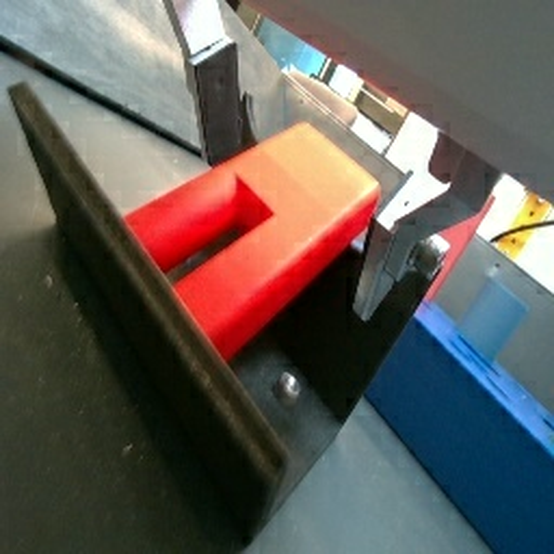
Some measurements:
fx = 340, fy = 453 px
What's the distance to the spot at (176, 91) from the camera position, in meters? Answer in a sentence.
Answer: The camera is separated from the spot at (176, 91) by 0.379 m.
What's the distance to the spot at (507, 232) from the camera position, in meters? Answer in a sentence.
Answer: The camera is separated from the spot at (507, 232) by 0.539 m.
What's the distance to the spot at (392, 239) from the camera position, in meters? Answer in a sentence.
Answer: The camera is separated from the spot at (392, 239) by 0.114 m.
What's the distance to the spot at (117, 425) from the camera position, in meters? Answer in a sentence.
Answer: The camera is separated from the spot at (117, 425) by 0.090 m.
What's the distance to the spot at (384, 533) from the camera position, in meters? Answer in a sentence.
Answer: The camera is separated from the spot at (384, 533) by 0.130 m.
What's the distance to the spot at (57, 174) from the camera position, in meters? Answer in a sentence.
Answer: The camera is separated from the spot at (57, 174) by 0.090 m.
